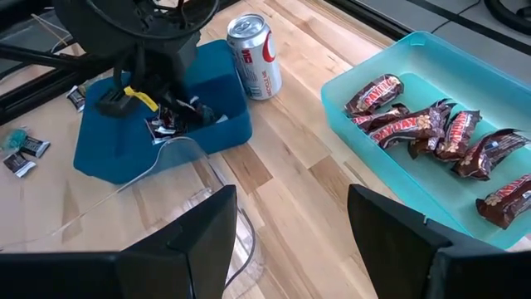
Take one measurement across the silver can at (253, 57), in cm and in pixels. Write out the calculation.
Physical size ≈ 6.0 cm
Opposite edges: (236, 63), (275, 50)
Size in pixels = √((275 − 236)² + (63 − 50)²) = 41 px
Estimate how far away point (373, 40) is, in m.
0.48
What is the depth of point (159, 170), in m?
0.41
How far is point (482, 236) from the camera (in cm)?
28.8
